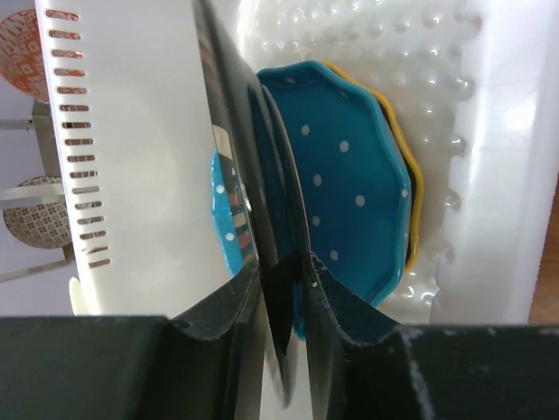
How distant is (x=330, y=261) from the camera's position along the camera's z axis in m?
0.250

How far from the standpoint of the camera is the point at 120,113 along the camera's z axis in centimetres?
27.0

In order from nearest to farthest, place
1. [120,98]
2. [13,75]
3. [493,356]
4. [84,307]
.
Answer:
[493,356]
[120,98]
[13,75]
[84,307]

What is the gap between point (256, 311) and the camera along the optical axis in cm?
8.7

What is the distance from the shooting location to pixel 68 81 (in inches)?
9.60

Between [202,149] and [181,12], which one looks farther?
[202,149]

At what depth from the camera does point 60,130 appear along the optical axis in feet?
0.820

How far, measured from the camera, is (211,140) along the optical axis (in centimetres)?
32.2

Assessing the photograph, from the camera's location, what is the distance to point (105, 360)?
1.25 inches

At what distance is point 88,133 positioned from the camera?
0.259 meters

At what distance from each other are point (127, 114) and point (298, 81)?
0.438 feet

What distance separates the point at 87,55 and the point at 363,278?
0.787ft

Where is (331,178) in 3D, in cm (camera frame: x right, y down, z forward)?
(3.5, -2.1, 24.0)

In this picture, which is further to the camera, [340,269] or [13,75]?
[13,75]

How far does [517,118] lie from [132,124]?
269 mm

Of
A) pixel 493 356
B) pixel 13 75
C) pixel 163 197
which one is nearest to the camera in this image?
pixel 493 356

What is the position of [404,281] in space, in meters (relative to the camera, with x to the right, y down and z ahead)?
(0.088, 0.050, 0.248)

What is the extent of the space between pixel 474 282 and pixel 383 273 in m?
0.142

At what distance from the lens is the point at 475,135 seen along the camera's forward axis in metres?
0.071

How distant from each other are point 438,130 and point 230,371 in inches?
8.23

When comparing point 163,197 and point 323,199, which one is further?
point 163,197

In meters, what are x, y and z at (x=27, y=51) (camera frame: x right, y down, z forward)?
(-0.297, -0.186, 0.422)

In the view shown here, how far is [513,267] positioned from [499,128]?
1.10 inches
